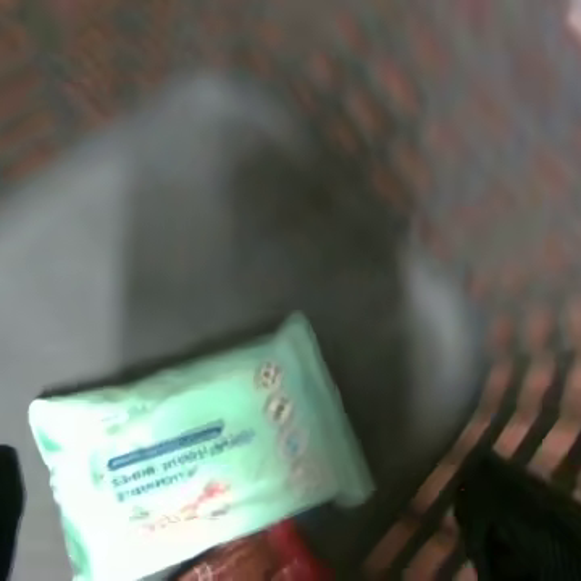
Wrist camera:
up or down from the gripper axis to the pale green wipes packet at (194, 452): down
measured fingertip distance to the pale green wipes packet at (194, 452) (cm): 13
